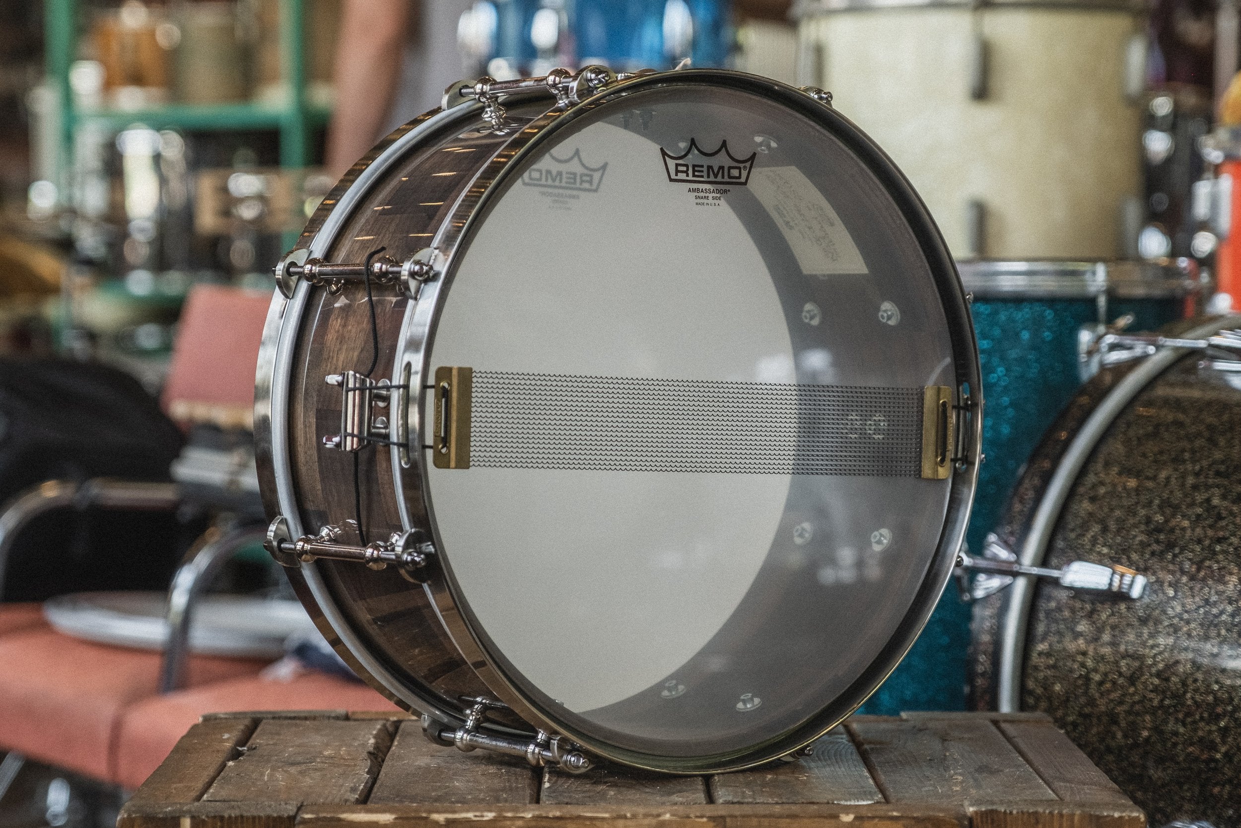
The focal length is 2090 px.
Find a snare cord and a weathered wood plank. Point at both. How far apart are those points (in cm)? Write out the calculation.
Snare cord: pixel (369, 374), depth ≈ 117.6 cm
Weathered wood plank: pixel (946, 761), depth ≈ 125.2 cm
Offset across the image ≈ 40.8 cm
Depth offset = 125.2 - 117.6 = 7.6 cm
Distance = √(offset across the image² + depth offset²) = √(40.8² + 7.6²) = 41.5 cm
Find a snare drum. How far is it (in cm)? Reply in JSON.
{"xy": [623, 419], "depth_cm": 122.4}
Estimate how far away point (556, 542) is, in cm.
120.8
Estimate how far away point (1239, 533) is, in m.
1.349
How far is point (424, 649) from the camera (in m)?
1.209
